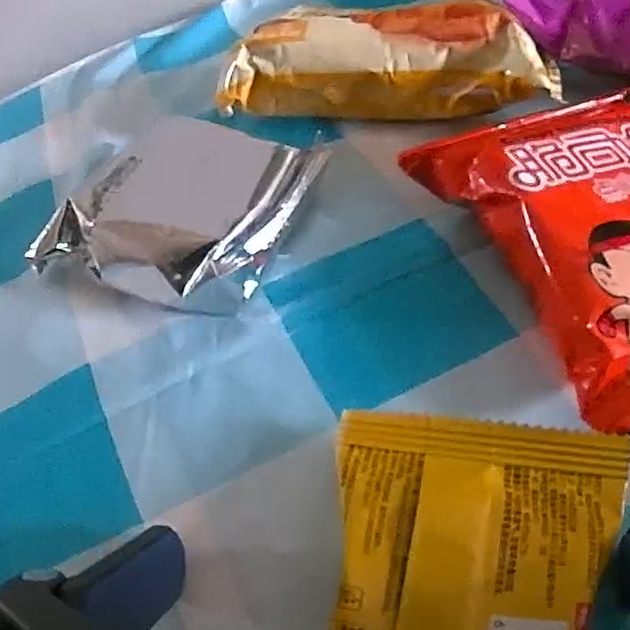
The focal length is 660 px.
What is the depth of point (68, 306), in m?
0.19
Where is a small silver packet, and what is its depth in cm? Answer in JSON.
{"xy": [183, 224], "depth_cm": 17.6}
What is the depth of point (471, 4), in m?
0.20
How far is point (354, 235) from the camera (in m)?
0.21
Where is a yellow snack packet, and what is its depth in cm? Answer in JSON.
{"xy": [479, 533], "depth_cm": 13.4}
